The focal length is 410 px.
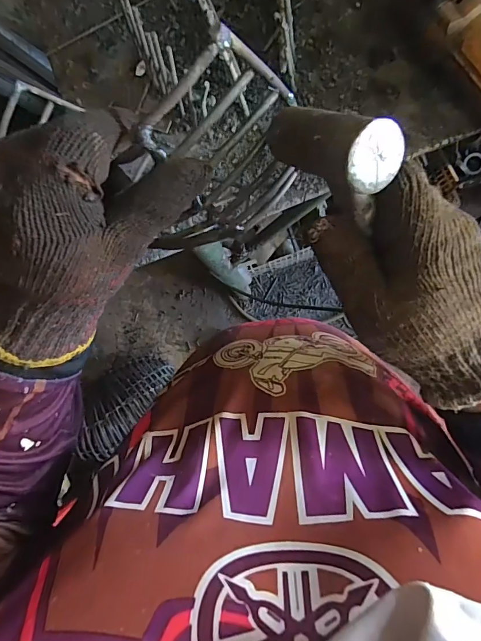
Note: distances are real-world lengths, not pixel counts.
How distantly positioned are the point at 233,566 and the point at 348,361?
184 mm

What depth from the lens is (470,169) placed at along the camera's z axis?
3.833 feet

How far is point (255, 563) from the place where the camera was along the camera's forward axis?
0.643 ft

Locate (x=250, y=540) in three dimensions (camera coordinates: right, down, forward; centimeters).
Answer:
(0.5, 10.9, 20.9)

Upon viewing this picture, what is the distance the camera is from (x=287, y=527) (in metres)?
0.218

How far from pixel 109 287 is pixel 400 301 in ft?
0.509

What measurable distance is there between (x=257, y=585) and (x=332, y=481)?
0.077 m

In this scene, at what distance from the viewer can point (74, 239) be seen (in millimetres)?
188

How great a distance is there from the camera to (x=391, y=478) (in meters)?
0.244

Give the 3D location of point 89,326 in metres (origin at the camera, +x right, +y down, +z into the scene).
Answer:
(-0.092, 0.004, 0.247)

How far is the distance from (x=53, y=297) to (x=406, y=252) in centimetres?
18.2

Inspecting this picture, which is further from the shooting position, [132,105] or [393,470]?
[132,105]

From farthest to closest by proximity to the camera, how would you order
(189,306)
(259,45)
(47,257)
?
(189,306), (259,45), (47,257)

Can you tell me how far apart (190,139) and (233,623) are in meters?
0.211

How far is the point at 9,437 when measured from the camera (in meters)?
0.260

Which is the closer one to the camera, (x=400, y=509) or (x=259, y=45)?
(x=400, y=509)

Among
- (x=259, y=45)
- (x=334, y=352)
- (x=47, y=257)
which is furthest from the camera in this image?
(x=259, y=45)

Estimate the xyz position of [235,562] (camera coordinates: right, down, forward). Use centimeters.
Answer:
(-0.3, 11.1, 19.3)

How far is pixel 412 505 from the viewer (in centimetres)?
22.0

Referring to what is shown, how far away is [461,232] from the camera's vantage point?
20.5 centimetres

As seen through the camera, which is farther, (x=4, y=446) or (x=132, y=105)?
(x=132, y=105)

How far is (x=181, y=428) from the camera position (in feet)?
0.963

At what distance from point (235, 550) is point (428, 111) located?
461 millimetres
